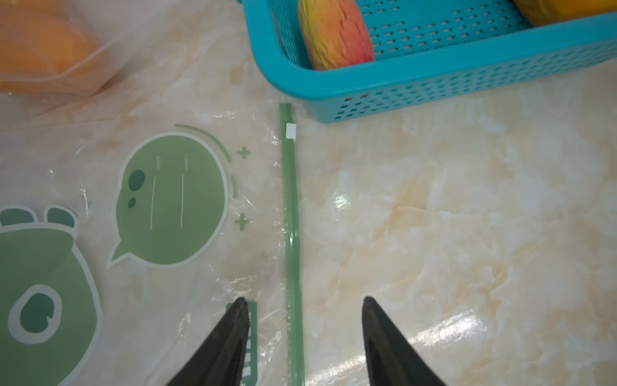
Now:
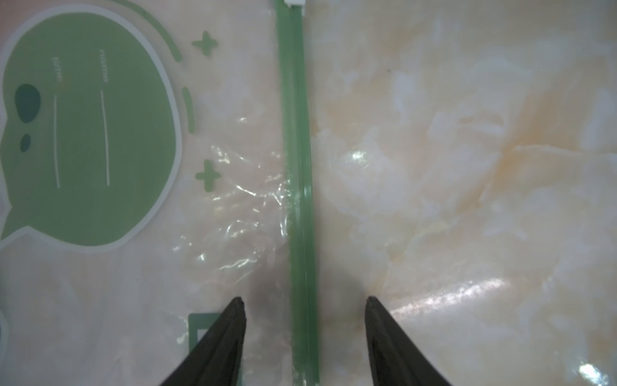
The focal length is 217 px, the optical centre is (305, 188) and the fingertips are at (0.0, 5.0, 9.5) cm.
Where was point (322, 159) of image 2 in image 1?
[304, 213]
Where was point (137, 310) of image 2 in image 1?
[193, 303]
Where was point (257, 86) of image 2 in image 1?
[270, 175]
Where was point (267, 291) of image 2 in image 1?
[273, 287]
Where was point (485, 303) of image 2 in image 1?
[390, 289]
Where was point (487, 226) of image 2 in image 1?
[388, 248]
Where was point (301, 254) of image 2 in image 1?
[292, 265]
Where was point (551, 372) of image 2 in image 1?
[426, 327]
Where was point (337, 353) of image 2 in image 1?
[313, 323]
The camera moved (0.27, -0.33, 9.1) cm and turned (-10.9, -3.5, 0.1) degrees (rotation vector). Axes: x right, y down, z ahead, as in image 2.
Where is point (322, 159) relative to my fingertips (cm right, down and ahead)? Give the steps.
In image 1: (304, 213)
Lens distortion: small, but non-square pixels can throw off triangulation
Depth by eye ≈ 9.9 cm
Right of the camera = (x − centre x) × depth / focal length = (322 − 305) × 9.9 / 217 = 0.8 cm
Down from the camera = (y − centre y) × depth / focal length = (159 − 188) × 9.9 / 217 = -1.3 cm
Offset = (right, down, depth) − fingertips = (0.8, -1.3, 9.9) − (0.0, 5.0, 9.5) = (0.8, -6.3, 0.4) cm
Between the fingers? no
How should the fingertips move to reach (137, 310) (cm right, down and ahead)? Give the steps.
In image 1: (193, 303)
Lens distortion: small
With the camera's turn undone = (193, 303) rotated by (10.9, 3.5, -0.1) degrees = (217, 252)
Shift in x = 217 − 137 = 80 px
Pixels from centre = 217 − 305 = -88 px
Depth = (focal length × move right − pixels from centre × move ahead) / shift = (217 × 0.27 − (-88) × 9.1) / 80 = (58.59 − (-800.8)) / 80 = 859.39 / 80 = 10.7 cm
Right of the camera ≈ -8.3 cm
Down from the camera ≈ 5.7 cm
Offset = (right, down, depth) − fingertips = (-8.3, 5.7, 10.7) − (0.0, 5.0, 9.5) = (-8.3, 0.7, 1.2) cm
Between the fingers? no
